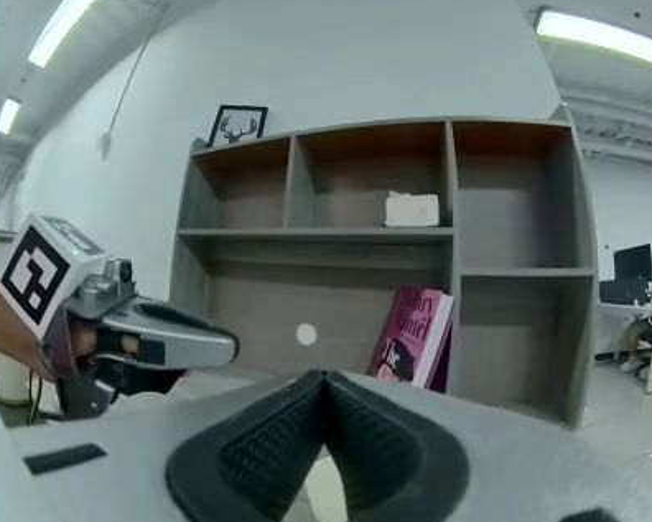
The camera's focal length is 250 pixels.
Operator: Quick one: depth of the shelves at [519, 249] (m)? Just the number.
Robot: 0.452
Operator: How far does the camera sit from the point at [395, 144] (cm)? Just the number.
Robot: 49.6
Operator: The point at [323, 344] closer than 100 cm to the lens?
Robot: yep
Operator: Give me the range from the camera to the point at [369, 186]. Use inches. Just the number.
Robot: 22.4
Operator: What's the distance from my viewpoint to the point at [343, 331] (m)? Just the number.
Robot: 0.561
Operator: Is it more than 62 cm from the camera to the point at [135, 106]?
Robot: yep
